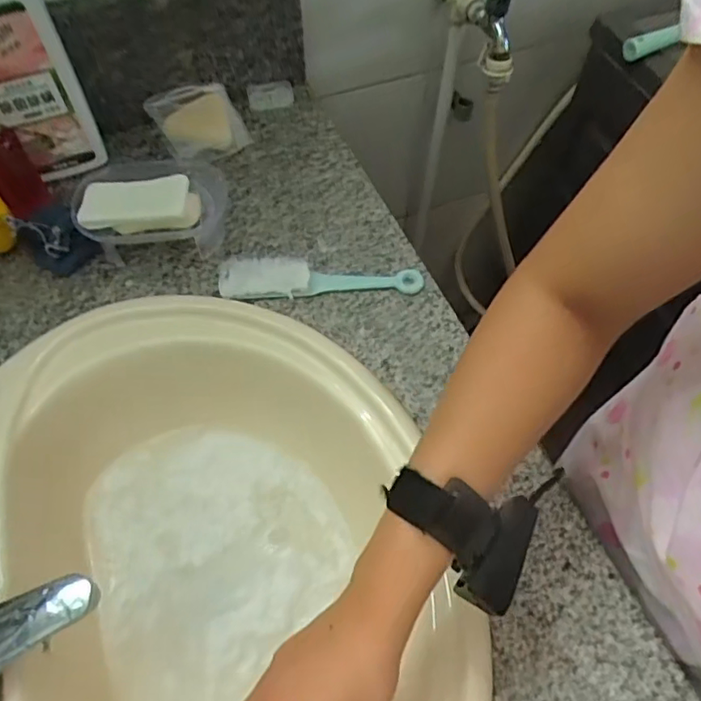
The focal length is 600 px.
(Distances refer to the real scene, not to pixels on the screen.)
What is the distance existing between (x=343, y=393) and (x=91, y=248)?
287 millimetres

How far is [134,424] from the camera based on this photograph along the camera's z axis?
595 millimetres

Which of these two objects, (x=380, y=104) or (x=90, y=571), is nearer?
(x=90, y=571)

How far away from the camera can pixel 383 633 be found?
0.335 meters

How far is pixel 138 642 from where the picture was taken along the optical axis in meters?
0.528

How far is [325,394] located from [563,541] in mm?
240

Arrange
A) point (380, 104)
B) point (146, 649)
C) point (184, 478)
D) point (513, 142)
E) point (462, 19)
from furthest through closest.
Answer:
point (513, 142) > point (380, 104) > point (462, 19) > point (184, 478) > point (146, 649)

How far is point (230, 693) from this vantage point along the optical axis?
513mm

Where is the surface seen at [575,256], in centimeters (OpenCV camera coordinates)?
(12.0, -5.0, 31.8)

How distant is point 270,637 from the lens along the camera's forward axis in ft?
1.763

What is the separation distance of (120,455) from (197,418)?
0.273 ft

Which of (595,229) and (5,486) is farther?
(5,486)

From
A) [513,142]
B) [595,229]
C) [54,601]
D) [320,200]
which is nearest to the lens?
[595,229]

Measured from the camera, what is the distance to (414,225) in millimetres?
1151

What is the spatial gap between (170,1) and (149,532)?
0.532m

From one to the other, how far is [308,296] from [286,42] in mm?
322

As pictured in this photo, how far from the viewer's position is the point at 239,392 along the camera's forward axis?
1.947 feet

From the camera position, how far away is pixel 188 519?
0.581m

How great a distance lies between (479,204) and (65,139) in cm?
77.5

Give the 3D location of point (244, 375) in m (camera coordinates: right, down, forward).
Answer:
(-0.105, 0.025, 0.586)

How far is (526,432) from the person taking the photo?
35.4 centimetres

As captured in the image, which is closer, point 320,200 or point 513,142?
point 320,200

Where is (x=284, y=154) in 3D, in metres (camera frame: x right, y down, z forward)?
(-0.077, -0.228, 0.692)
